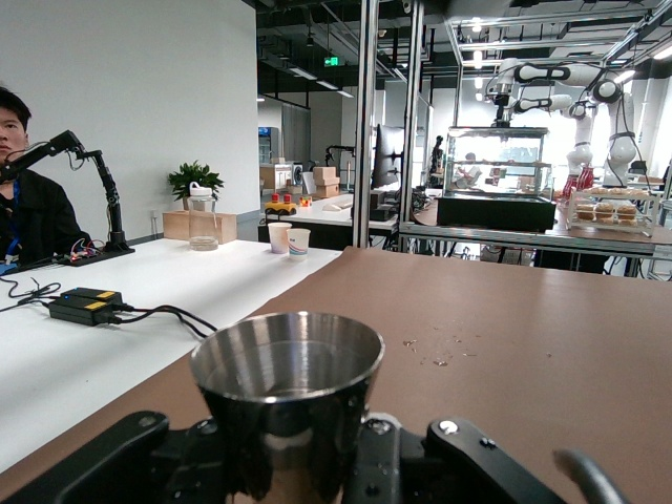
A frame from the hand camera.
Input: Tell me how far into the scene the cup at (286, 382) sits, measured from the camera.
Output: 0.140 m.
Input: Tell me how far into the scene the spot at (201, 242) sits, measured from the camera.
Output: 1.297 m.
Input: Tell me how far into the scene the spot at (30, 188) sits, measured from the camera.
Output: 1.394 m.
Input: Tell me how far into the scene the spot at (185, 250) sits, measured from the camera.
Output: 1.282 m.
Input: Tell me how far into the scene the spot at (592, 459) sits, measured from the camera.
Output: 0.412 m.
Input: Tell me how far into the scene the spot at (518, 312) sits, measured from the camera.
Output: 0.807 m.
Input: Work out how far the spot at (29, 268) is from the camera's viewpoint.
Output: 1.035 m.
